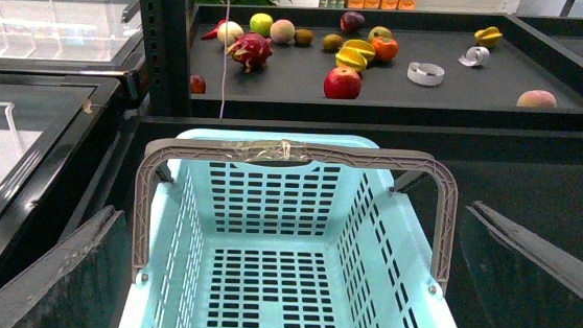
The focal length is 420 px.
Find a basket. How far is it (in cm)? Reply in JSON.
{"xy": [282, 262], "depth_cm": 65.1}
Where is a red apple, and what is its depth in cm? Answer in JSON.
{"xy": [343, 85], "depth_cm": 107.8}
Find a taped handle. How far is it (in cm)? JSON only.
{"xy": [161, 150], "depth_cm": 37.2}
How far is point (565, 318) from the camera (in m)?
0.07
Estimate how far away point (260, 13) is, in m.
1.56
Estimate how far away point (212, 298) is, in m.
0.59
